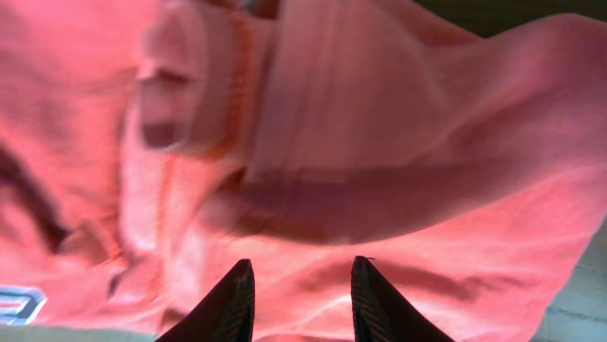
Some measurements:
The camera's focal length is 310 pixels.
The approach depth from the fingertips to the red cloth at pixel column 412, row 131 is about 4.1 cm.
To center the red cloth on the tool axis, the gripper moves 4.2 cm right and 3.6 cm up.
